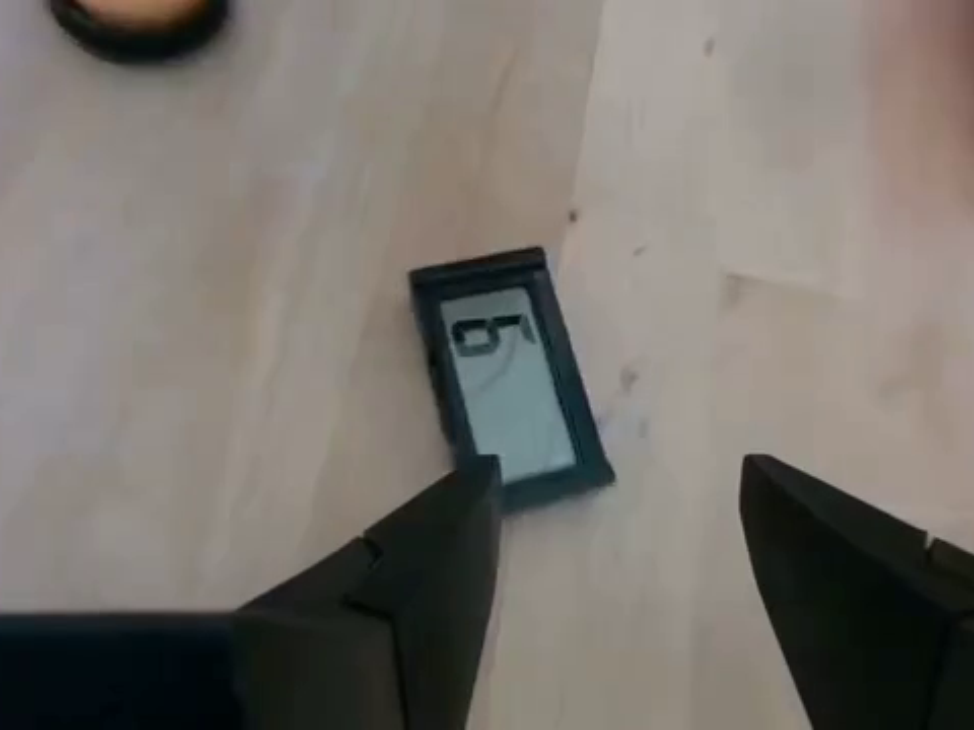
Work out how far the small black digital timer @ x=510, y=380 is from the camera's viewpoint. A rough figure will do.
16 centimeters from the camera.

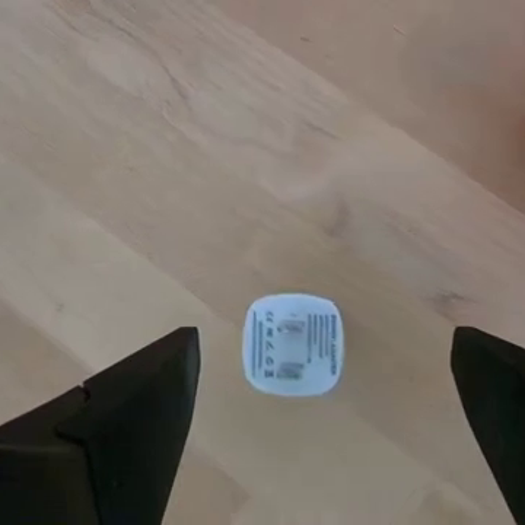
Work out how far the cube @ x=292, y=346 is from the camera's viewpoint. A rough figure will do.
13 centimeters from the camera.

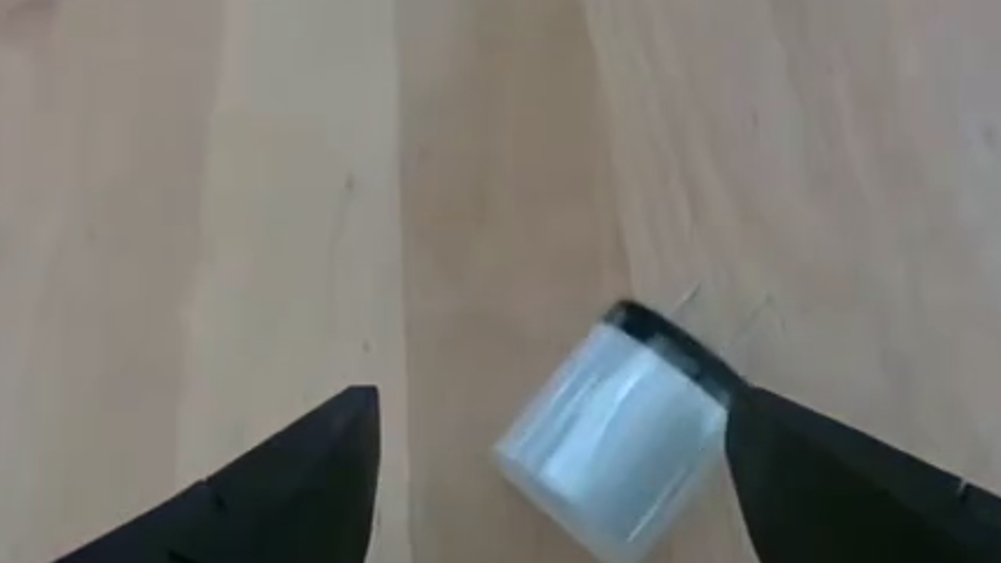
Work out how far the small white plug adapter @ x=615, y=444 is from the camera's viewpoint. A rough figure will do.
12 centimeters from the camera.

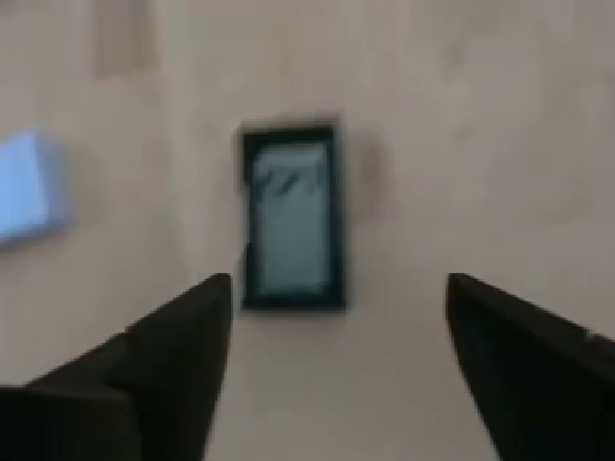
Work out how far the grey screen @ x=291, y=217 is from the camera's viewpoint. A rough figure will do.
15 centimeters from the camera.

